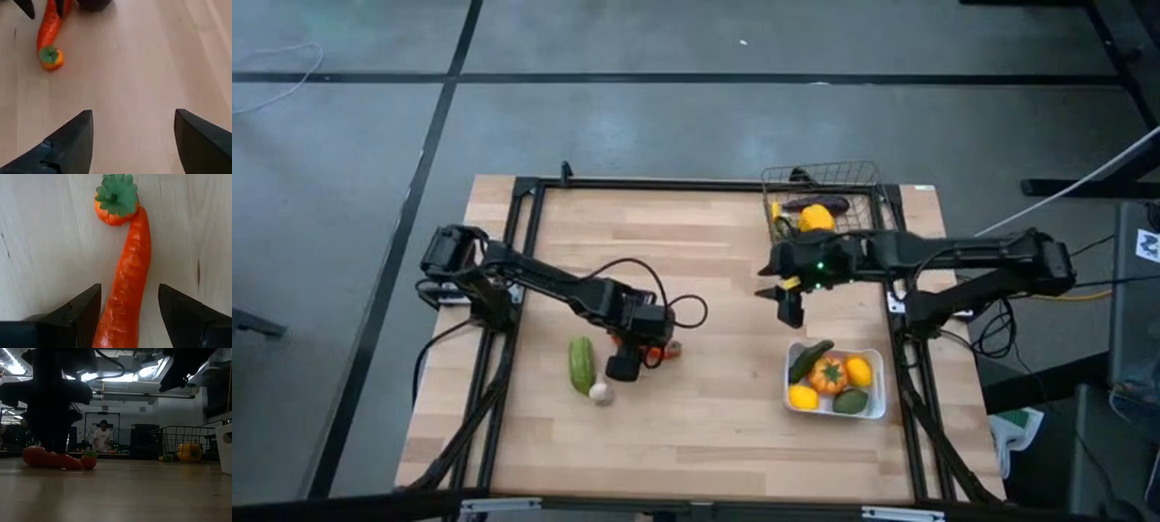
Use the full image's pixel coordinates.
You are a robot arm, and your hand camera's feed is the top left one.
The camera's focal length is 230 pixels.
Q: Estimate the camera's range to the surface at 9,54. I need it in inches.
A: That's 14.3in.
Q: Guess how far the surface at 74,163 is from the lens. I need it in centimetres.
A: Somewhere near 6.8cm.
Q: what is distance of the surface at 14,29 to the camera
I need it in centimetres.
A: The camera is 38.3cm from the surface at 14,29.
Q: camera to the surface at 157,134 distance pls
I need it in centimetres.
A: Close to 30.5cm.
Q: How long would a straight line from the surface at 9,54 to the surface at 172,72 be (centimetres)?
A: They're about 25.4cm apart.
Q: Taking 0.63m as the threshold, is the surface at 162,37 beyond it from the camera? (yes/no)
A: No
